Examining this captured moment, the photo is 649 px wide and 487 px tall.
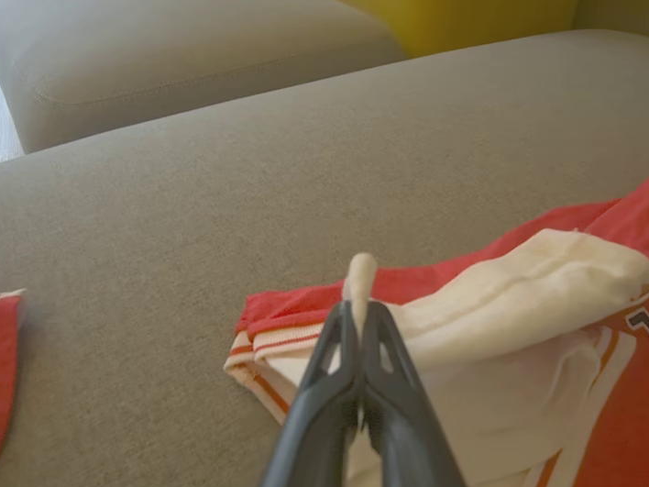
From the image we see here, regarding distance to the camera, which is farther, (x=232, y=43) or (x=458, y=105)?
(x=232, y=43)

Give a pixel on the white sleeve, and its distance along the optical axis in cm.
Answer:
(532, 293), 13.6 cm

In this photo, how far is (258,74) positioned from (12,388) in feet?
1.782

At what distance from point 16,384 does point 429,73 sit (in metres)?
0.421

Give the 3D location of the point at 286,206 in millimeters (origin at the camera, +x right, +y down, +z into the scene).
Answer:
(-24, -23, 289)

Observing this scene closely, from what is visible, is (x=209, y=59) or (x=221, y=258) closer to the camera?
(x=221, y=258)

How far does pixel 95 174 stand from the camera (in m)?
0.333

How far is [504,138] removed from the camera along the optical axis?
13.64 inches

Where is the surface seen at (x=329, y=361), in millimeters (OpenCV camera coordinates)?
(1, 23, 87)

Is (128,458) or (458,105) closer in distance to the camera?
(128,458)

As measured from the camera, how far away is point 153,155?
35.1cm

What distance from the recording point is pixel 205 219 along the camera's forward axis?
0.926ft

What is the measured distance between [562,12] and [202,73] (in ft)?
2.065

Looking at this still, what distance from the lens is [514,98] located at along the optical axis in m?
0.406

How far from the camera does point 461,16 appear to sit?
0.714 meters

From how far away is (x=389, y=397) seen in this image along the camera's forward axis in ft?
0.248

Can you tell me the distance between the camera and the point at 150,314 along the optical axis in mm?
230

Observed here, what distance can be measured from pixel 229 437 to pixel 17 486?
80 millimetres
